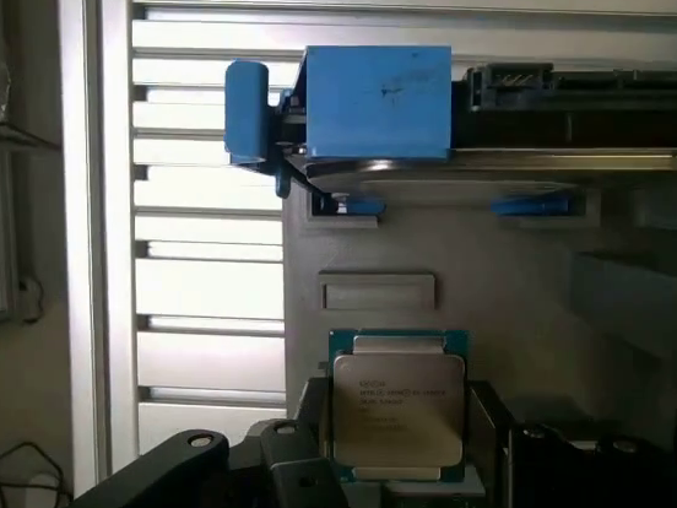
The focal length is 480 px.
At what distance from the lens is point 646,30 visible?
0.229m

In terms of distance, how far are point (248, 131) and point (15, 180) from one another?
49.18 inches

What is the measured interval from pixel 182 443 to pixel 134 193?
188mm

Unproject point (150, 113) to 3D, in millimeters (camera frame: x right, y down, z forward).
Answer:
(-97, -72, 251)

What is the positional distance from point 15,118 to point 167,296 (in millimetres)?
1048

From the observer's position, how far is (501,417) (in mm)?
119

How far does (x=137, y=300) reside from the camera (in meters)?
0.260

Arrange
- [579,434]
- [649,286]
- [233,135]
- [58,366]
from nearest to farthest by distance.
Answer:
[233,135], [649,286], [579,434], [58,366]

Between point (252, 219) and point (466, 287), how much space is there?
115mm

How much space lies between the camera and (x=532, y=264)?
236 mm

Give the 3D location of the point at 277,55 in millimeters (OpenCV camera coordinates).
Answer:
(-30, -100, 244)

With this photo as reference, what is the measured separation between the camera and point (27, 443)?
118.0 cm

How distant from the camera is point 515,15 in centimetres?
23.3

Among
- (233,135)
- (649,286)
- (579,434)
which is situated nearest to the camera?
(233,135)

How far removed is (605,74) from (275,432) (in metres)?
0.098

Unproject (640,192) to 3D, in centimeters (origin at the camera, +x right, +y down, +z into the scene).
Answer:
(14.7, -3.0, 22.8)

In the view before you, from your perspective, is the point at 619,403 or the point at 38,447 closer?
the point at 619,403

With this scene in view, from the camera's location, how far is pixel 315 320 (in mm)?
246

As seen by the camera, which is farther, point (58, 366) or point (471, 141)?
point (58, 366)

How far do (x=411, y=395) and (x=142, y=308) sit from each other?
17.4cm

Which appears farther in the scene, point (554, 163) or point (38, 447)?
point (38, 447)

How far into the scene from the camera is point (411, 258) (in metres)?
0.240

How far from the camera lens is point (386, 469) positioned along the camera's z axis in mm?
142
